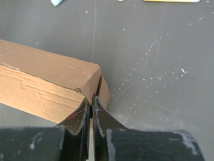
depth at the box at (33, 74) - 15.6cm
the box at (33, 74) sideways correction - left by 6.4cm
